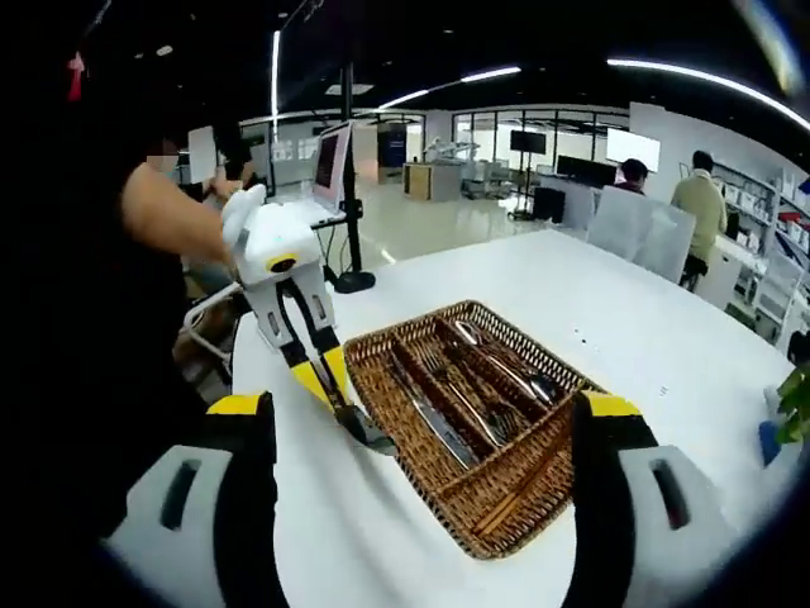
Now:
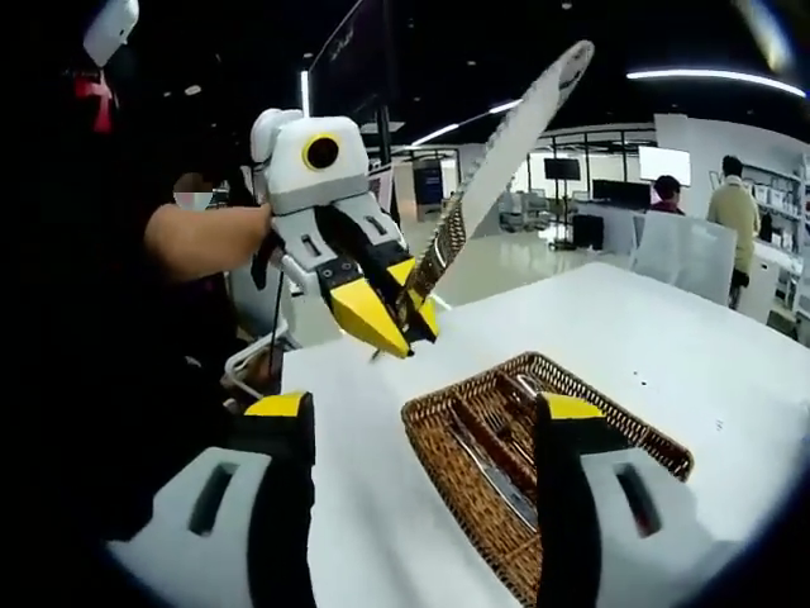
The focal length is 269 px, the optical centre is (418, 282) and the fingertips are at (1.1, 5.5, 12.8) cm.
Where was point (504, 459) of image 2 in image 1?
[439, 398]
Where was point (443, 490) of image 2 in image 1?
[379, 424]
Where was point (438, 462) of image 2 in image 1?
[376, 399]
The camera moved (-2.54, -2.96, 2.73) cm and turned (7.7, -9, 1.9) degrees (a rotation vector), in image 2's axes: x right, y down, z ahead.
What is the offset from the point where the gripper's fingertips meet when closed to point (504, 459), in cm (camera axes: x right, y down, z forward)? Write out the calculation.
Same point in image 1: (439, 398)
Lens distortion: too large to triangulate
Estimated depth ≈ 26.5 cm
Right of the camera ≈ 10.5 cm
Down from the camera ≈ 21.6 cm
From the fingertips = (right, down, depth) - fingertips = (10.5, 21.6, 26.5) - (1.1, 5.5, 12.8) = (9.4, 16.1, 13.7) cm
Between the fingers? no
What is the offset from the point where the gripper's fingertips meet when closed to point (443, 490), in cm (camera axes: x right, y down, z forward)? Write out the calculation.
Same point in image 1: (379, 424)
Lens distortion: too large to triangulate
Estimated depth ≈ 23.9 cm
Right of the camera ≈ 2.8 cm
Down from the camera ≈ 23.9 cm
From the fingertips = (right, down, depth) - fingertips = (2.8, 23.9, 23.9) - (1.1, 5.5, 12.8) = (1.7, 18.4, 11.1) cm
Between the fingers? no
